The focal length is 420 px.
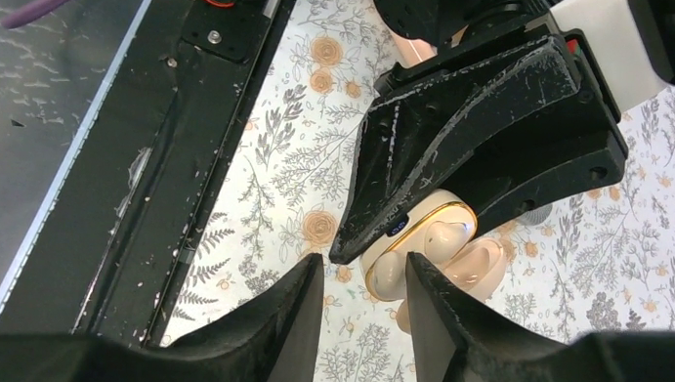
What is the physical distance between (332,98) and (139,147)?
0.217m

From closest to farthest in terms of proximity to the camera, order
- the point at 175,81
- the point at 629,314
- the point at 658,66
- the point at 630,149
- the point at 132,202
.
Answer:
the point at 658,66 < the point at 132,202 < the point at 175,81 < the point at 629,314 < the point at 630,149

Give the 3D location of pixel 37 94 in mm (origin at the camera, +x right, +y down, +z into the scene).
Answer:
(-293, -94, 436)

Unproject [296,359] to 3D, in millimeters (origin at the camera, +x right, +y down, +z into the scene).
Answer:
(-9, 37, 93)

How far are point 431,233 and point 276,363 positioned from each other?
0.104 meters

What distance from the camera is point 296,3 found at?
52.7 centimetres

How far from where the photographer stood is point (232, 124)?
47.6 cm

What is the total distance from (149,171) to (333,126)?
0.666 ft

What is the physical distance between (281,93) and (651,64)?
1.287ft

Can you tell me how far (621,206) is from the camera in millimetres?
579

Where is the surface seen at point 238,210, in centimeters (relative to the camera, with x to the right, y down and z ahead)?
(-10.4, 2.1, 45.7)

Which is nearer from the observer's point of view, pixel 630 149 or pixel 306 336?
pixel 306 336

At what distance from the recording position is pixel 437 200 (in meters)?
0.172

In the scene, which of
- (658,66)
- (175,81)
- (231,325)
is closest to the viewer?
(231,325)

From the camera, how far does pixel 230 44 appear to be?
1.605 feet

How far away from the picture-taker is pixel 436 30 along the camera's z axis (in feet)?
0.858

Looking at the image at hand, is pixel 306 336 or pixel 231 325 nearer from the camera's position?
pixel 231 325

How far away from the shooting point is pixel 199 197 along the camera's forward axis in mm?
451

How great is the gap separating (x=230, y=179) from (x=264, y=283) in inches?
4.62

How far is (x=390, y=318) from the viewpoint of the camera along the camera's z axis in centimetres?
46.7

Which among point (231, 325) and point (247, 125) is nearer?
point (231, 325)

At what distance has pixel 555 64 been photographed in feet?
0.480

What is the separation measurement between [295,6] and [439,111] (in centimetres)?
39.7
